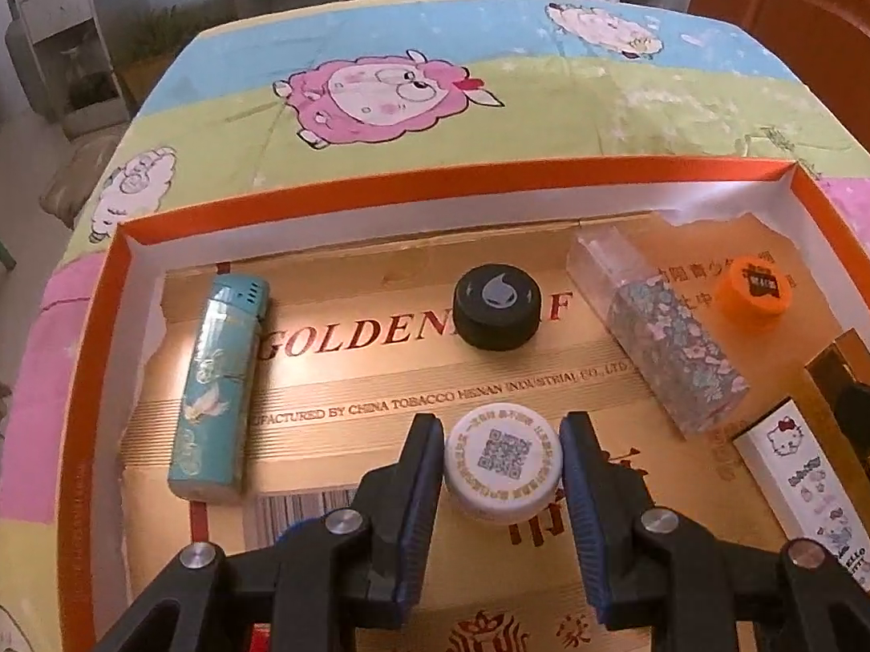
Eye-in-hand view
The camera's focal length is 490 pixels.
Is the QR code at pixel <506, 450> on the right-hand or left-hand side of the orange cap at pixel <755, 291> in this picture? Answer: Left.
Is the orange cap at pixel <755, 291> located up or down from the teal lighter, as seen in the picture? Answer: Up.
Robot gripper fingers open to 1.2 centimetres: is the black cap at pixel <497, 299> narrow enough to fit between them? Answer: No.
which direction in depth does the QR code travel to get to the orange cap at pixel <755, 291>: farther from the camera or closer to it? Answer: Farther.
Image-space vertical direction of the teal lighter relative to the black cap at pixel <497, 299>: up or down? Answer: Down.
Compared to the QR code, is the teal lighter more to the left or to the right in this photo? Answer: Left.
Getting the orange cap at pixel <755, 291> to the black cap at pixel <497, 299> means moving it which way on screen, right or left? Answer: Left.
